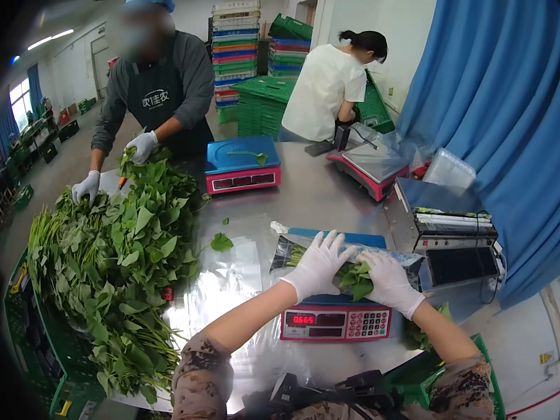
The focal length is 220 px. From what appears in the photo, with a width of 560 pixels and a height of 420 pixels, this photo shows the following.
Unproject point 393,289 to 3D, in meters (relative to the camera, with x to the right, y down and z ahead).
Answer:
(0.209, 0.150, 0.341)

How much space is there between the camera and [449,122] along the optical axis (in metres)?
0.77

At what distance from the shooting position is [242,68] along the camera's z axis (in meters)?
2.11

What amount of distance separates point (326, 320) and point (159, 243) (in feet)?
1.62

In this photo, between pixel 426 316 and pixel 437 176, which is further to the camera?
pixel 437 176

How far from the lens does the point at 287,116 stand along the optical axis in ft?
3.52

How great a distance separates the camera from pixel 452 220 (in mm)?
564

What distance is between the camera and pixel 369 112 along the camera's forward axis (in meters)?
1.41

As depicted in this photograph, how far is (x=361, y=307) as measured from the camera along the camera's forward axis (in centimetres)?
47.9

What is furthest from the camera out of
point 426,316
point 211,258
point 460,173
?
point 460,173

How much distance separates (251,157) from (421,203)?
2.872 feet

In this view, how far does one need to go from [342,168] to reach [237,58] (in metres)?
2.06

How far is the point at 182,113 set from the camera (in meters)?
0.71

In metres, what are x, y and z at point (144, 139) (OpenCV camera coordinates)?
(-0.509, -0.256, 0.650)

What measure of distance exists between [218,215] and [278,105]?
81.7 cm

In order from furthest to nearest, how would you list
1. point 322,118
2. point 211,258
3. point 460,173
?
point 322,118 > point 460,173 > point 211,258

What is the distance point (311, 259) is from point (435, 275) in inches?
17.18

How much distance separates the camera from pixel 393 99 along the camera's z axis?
125.2 centimetres

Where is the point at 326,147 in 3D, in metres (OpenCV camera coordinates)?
(0.242, -0.331, 1.081)

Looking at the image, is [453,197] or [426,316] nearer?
[426,316]

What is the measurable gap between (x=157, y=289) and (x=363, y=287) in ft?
1.74

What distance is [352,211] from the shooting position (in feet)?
2.98

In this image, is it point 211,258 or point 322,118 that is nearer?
point 211,258
